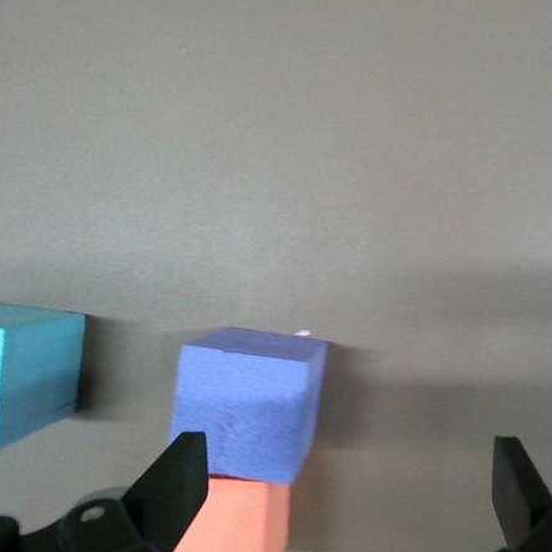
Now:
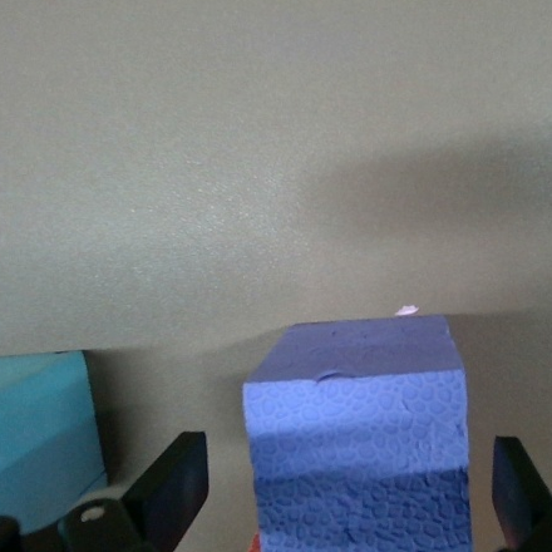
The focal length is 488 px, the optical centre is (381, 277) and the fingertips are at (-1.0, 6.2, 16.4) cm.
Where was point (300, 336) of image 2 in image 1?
[230, 333]
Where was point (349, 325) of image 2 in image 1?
[262, 333]
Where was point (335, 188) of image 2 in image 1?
[275, 247]
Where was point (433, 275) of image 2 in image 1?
[325, 315]
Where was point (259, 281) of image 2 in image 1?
[213, 294]
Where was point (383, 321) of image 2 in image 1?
[284, 336]
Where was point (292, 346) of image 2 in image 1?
[222, 336]
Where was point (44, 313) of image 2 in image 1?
[67, 284]
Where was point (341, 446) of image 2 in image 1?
[228, 393]
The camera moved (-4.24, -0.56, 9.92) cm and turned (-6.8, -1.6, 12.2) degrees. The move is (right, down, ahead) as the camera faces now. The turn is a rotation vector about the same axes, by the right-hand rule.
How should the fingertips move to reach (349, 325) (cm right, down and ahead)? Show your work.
Match in image 1: (262, 333)
Lens distortion: small
Corrected for the turn = (262, 333) rotated by (6.8, 1.6, -12.2) degrees = (285, 297)
Shift in x = 285 - 349 = -64 px
Pixels from centre = 285 - 381 = -96 px
Depth = (focal length * move right - pixels from centre * move ahead) / shift = (488 * (-4.24) - (-96) * 9.92) / (-64) = (-2069.12 - (-952.32)) / (-64) = -1116.8 / (-64) = 17.4 cm
Right of the camera = (x - centre x) * depth / focal length = (349 - 381) * 17.4 / 488 = -1.1 cm
Down from the camera = (y - centre y) * depth / focal length = (325 - 277) * 17.4 / 488 = 1.7 cm
Offset = (right, down, depth) - fingertips = (-1.1, 1.7, 17.4) - (-1.0, 6.2, 16.4) = (-0.1, -4.5, 1.0) cm
Is that point where the fingertips would close? no
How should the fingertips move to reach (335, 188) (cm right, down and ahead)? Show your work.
Match in image 1: (275, 247)
Lens distortion: small
Corrected for the turn = (275, 247) rotated by (6.8, 1.6, -12.2) degrees = (278, 211)
Shift in x = 278 - 335 = -57 px
Pixels from centre = 278 - 381 = -103 px
Depth = (focal length * move right - pixels from centre * move ahead) / shift = (488 * (-4.24) - (-103) * 9.92) / (-57) = (-2069.12 - (-1021.76)) / (-57) = -1047.36 / (-57) = 18.4 cm
Right of the camera = (x - centre x) * depth / focal length = (335 - 381) * 18.4 / 488 = -1.7 cm
Down from the camera = (y - centre y) * depth / focal length = (188 - 277) * 18.4 / 488 = -3.4 cm
Offset = (right, down, depth) - fingertips = (-1.7, -3.4, 18.4) - (-1.0, 6.2, 16.4) = (-0.7, -9.6, 2.0) cm
Is that point where the fingertips would close? no
